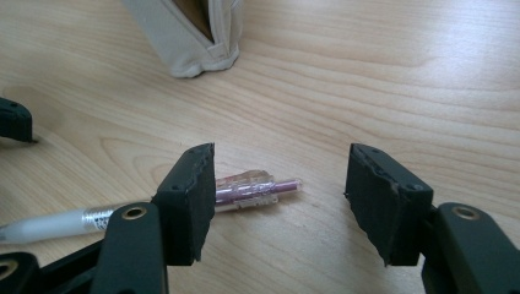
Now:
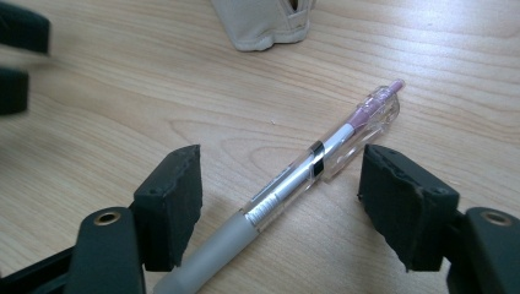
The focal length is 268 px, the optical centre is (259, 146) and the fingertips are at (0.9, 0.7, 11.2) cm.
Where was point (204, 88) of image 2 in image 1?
[136, 110]
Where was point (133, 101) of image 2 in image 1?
[79, 120]
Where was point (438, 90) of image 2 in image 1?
[332, 115]
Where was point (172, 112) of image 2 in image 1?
[105, 130]
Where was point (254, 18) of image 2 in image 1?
[175, 51]
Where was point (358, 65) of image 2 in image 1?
[270, 91]
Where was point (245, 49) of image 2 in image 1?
[178, 76]
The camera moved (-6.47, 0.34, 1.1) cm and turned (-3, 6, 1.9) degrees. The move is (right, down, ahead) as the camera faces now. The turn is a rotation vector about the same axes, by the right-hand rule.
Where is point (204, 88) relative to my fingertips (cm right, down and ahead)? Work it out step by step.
Match in image 1: (136, 110)
Lens distortion: small
Corrected for the turn = (136, 110) rotated by (3, -6, -1.9) degrees = (97, 98)
Disparity in x = 97 - 204 = -107 px
Pixels from centre = 97 - 259 = -162 px
Depth = (focal length × move right - pixels from centre × move ahead) / disparity = (268 × (-6.47) - (-162) × 1.1) / (-107) = (-1733.96 - (-178.2)) / (-107) = -1555.76 / (-107) = 14.5 cm
Right of the camera = (x - centre x) × depth / focal length = (204 - 259) × 14.5 / 268 = -3.0 cm
Down from the camera = (y - centre y) × depth / focal length = (88 - 146) × 14.5 / 268 = -3.1 cm
From the fingertips = (right, down, depth) - fingertips = (-3.0, -3.1, 14.5) - (0.9, 0.7, 11.2) = (-3.9, -3.8, 3.3) cm
Is that point where the fingertips would close? no
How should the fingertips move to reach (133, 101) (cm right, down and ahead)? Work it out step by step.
Match in image 1: (79, 120)
Lens distortion: small
Corrected for the turn = (79, 120) rotated by (3, -6, -1.9) degrees = (33, 110)
Disparity in x = 33 - 133 = -100 px
Pixels from centre = 33 - 259 = -226 px
Depth = (focal length × move right - pixels from centre × move ahead) / disparity = (268 × (-6.47) - (-226) × 1.1) / (-100) = (-1733.96 - (-248.6)) / (-100) = -1485.36 / (-100) = 14.9 cm
Right of the camera = (x - centre x) × depth / focal length = (133 - 259) × 14.9 / 268 = -7.0 cm
Down from the camera = (y - centre y) × depth / focal length = (101 - 146) × 14.9 / 268 = -2.5 cm
From the fingertips = (right, down, depth) - fingertips = (-7.0, -2.5, 14.9) - (0.9, 0.7, 11.2) = (-7.9, -3.2, 3.7) cm
Is that point where the fingertips would close? no
